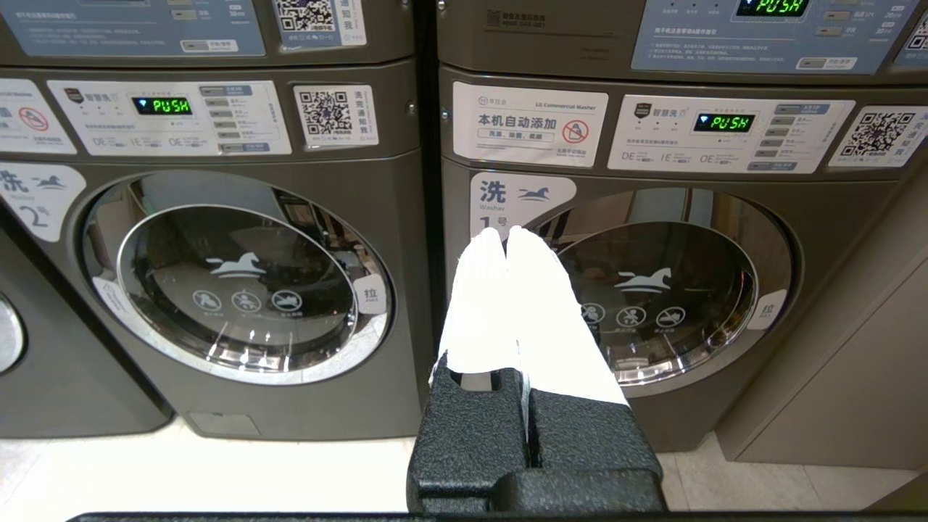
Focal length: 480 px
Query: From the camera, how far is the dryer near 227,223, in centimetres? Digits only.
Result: 76.9
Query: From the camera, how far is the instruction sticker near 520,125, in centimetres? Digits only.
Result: 62.0
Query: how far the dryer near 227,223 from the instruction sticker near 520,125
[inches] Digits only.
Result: 19.6
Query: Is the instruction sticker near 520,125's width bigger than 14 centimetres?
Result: no
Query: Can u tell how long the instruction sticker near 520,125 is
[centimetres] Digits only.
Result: 19.2
